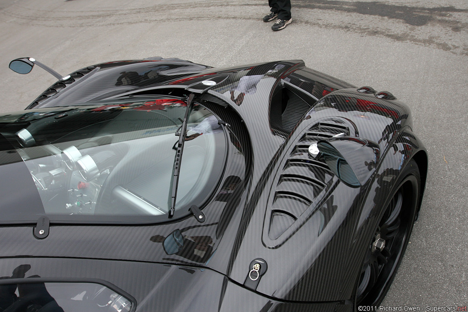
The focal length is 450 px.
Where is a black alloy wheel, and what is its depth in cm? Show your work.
Pixel: (390, 238)
Edges: (366, 304), (415, 162)
Size in pixels = √((415 - 366)² + (304 - 162)²) = 150 px
Actual size ≈ 55.7 cm
Distance = focal length × actual size / size in pixels = 450 × 55.7 / 150 = 167.1 cm
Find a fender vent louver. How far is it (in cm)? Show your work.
Pixel: (303, 177)
Edges: (270, 238), (334, 118)
Size in pixels = √((334 - 270)² + (238 - 118)²) = 136 px
Actual size ≈ 42.4 cm
Distance = focal length × actual size / size in pixels = 450 × 42.4 / 136 = 140.3 cm
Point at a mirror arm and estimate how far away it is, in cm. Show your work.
Pixel: (50, 70)
Edges: (29, 58), (67, 79)
Size in pixels = √((67 - 29)² + (79 - 58)²) = 43 px
Actual size ≈ 23.8 cm
Distance = focal length × actual size / size in pixels = 450 × 23.8 / 43 = 249.1 cm
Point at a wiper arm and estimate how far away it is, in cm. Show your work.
Pixel: (178, 158)
Edges: (169, 217), (191, 93)
Size in pixels = √((191 - 169)² + (217 - 93)²) = 126 px
Actual size ≈ 40.5 cm
Distance = focal length × actual size / size in pixels = 450 × 40.5 / 126 = 144.6 cm
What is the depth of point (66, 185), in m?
1.43
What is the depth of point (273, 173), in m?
1.44
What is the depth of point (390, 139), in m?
1.51
